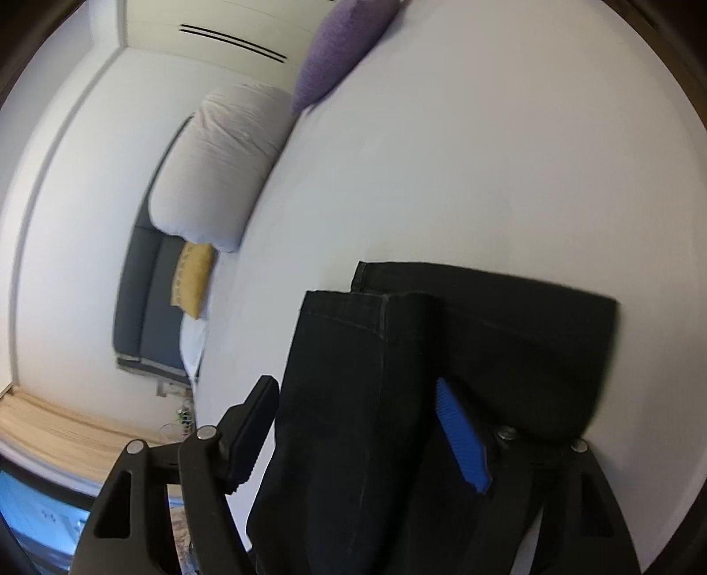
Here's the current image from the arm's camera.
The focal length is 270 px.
Does the spot at pixel [262, 176] fall at a range of less than 50 centimeters from the camera? Reply YES or NO. NO
Does the spot at pixel [148, 357] fall at a range of less than 320 centimeters from the camera? Reply YES or NO. YES
Does the spot at pixel [229, 392] fall at a range of less than 100 centimeters from the camera? Reply YES or NO. YES
Does the spot at pixel [165, 323] fall at a range of less than 300 centimeters from the camera? Reply YES or NO. YES
Does the spot at pixel [150, 258] fall at a range of less than 200 centimeters from the camera? Reply YES or NO. YES
Does the spot at pixel [550, 433] fall at a range of less than 12 centimeters from the camera? Reply YES or NO. YES
